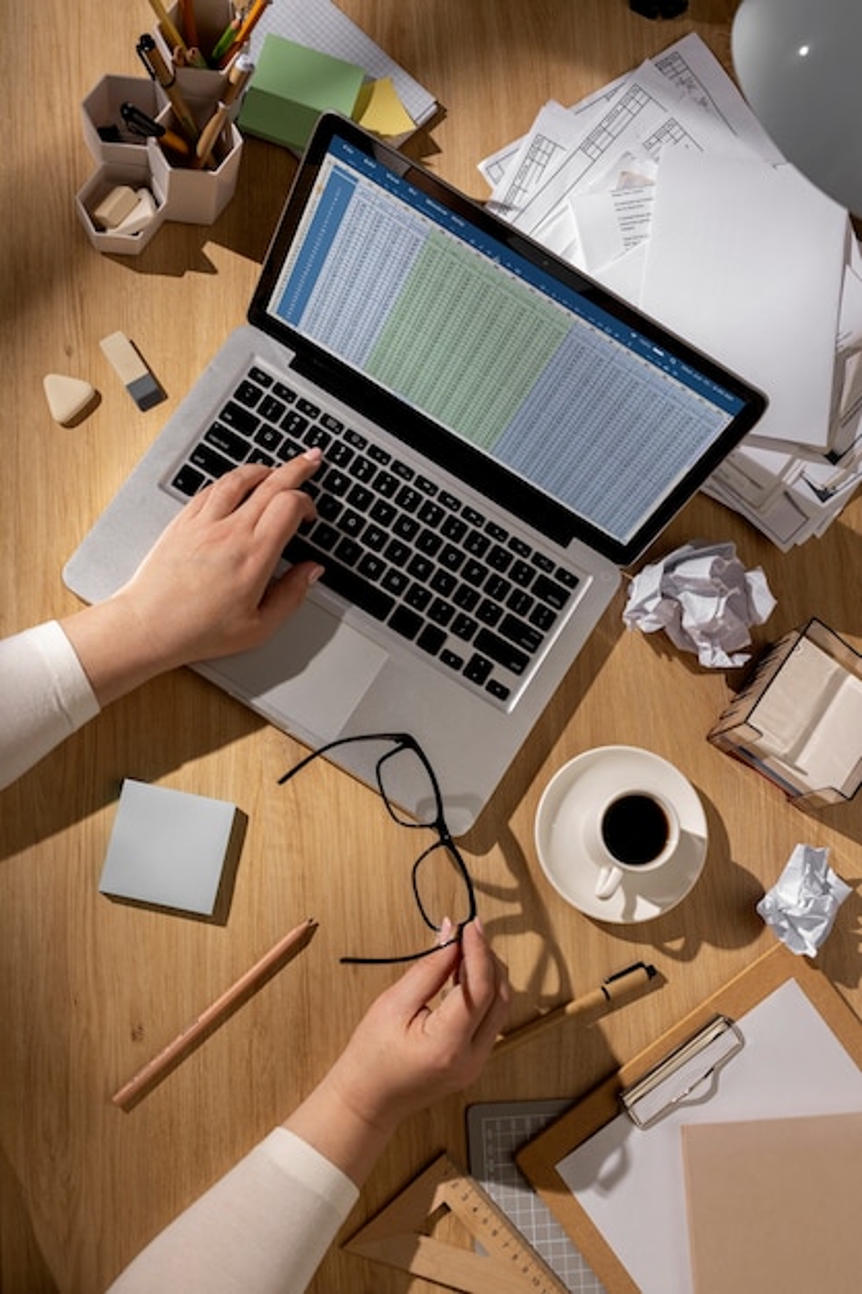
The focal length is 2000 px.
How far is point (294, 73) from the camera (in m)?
1.397
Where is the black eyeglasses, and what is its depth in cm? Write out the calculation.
Location: (428, 817)
Edges: (379, 732), (453, 941)
Apparent span = sqrt((453 - 379)^2 + (941 - 732)^2) = 222 px
Real span: about 14.9 cm
Depth = focal length * real span / apparent span = 2000 * 14.9 / 222 = 134.2 cm
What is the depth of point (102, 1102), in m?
1.285
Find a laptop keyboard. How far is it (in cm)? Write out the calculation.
Location: (393, 536)
Edges: (224, 408), (538, 648)
Apparent span = sqrt((538 - 224)^2 + (648 - 408)^2) = 395 px
Real span: about 26.6 cm
Depth = focal length * real span / apparent span = 2000 * 26.6 / 395 = 134.7 cm
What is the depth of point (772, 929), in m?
1.366
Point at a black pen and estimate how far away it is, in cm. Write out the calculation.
Location: (581, 1003)
Edges: (495, 1049), (654, 966)
Apparent span = sqrt((654 - 495)^2 + (1049 - 966)^2) = 179 px
Real span: about 12.1 cm
Depth = focal length * real span / apparent span = 2000 * 12.1 / 179 = 135.2 cm
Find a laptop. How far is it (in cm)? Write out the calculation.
Location: (431, 461)
Edges: (412, 809), (449, 189)
Apparent span = sqrt((449 - 412)^2 + (809 - 189)^2) = 621 px
Real span: about 41.4 cm
Depth = focal length * real span / apparent span = 2000 * 41.4 / 621 = 133.3 cm
